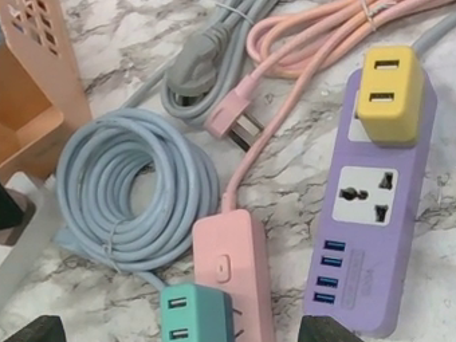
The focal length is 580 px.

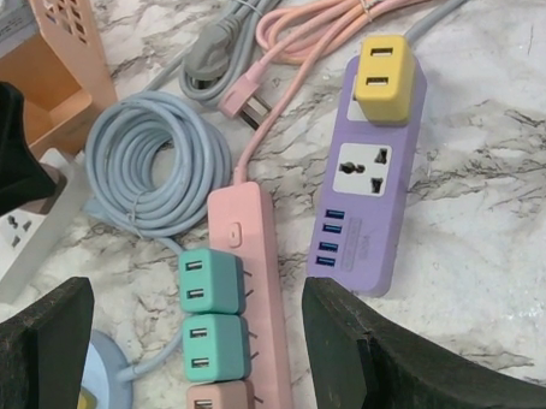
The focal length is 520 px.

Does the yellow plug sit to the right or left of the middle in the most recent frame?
right
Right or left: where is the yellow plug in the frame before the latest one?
right
